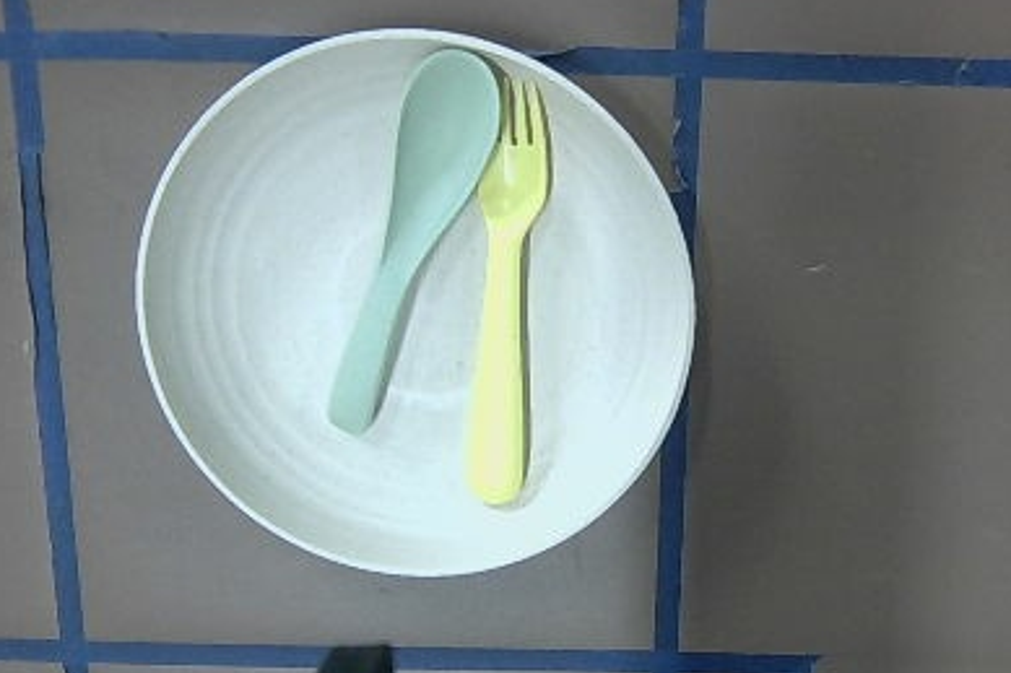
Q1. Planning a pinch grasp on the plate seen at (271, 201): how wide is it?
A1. Best guess: 19.9cm.

